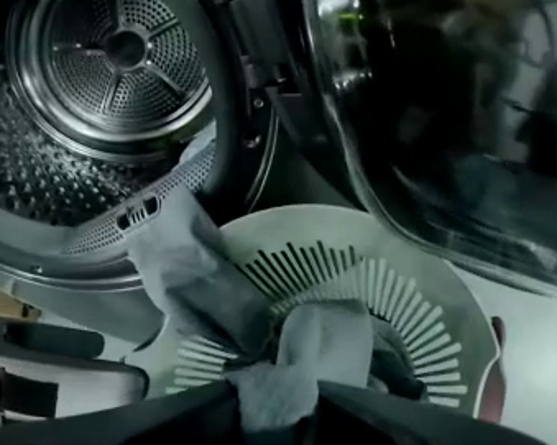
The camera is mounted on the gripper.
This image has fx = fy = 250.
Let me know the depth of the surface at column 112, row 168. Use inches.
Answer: 24.4
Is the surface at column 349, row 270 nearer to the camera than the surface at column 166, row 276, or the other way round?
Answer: surface at column 166, row 276
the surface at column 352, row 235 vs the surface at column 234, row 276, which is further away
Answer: surface at column 234, row 276
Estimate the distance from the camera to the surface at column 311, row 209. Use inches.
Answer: 10.2
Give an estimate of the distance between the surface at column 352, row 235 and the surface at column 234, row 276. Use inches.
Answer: 6.2
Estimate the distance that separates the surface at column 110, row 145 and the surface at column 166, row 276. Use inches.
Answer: 21.1
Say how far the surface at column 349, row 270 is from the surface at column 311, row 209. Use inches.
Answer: 4.9
